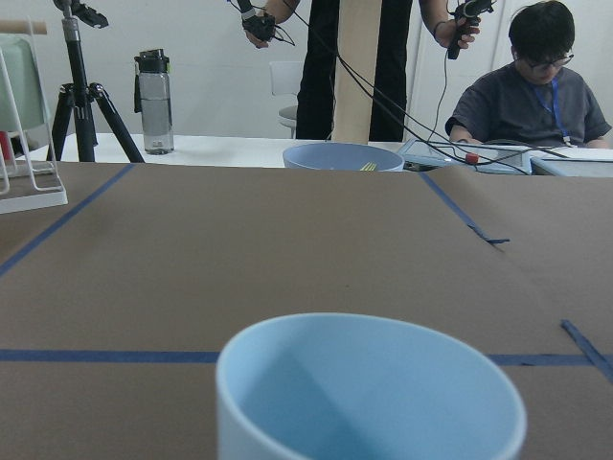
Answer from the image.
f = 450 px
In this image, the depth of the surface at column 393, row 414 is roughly 6.2 in.
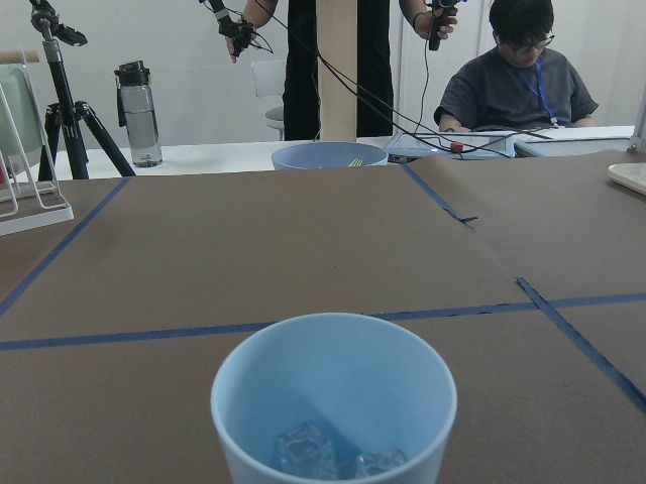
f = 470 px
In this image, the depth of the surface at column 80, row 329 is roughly 13.0 in.
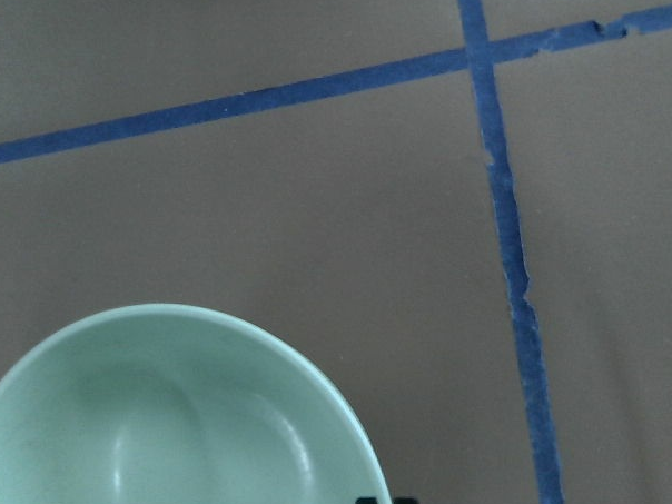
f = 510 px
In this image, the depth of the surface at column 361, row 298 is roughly 8.6 in.
